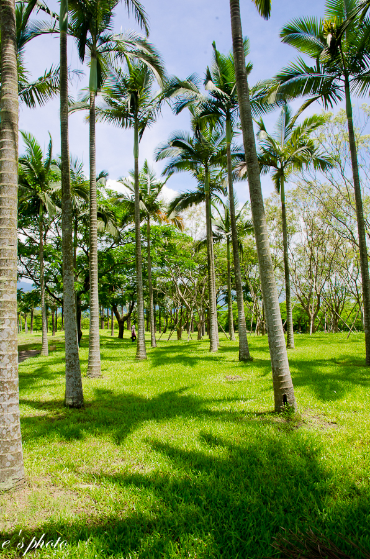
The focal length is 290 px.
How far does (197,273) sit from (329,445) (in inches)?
908

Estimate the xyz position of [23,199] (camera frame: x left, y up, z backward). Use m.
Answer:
(9.01, 4.48, -16.28)

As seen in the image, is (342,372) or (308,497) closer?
(308,497)

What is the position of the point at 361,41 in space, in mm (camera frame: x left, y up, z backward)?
(-5209, 7004, -8617)

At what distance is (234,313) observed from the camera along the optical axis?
149 ft

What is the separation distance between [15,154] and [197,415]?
5075 millimetres

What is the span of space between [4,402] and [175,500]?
2.14 metres

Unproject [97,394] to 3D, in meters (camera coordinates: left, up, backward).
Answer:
(2.24, -2.92, -7.44)

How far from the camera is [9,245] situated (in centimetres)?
350

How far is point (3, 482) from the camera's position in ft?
10.5

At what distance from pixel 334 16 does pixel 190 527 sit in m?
13.0

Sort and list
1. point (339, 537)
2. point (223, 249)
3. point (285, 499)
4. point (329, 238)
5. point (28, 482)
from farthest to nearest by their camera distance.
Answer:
point (223, 249), point (329, 238), point (28, 482), point (285, 499), point (339, 537)

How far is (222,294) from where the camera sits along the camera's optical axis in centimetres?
3300

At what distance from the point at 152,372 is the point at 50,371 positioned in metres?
4.08

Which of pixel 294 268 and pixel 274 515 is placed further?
pixel 294 268

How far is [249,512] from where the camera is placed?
2.74 m

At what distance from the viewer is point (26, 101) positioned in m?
9.26

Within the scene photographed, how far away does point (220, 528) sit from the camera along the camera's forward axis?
2.56m

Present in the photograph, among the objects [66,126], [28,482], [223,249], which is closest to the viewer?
[28,482]

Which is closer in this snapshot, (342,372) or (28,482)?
(28,482)

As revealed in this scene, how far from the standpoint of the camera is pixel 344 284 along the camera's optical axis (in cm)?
2500

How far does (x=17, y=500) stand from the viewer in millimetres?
3070

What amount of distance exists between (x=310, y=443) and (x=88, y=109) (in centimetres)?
1258
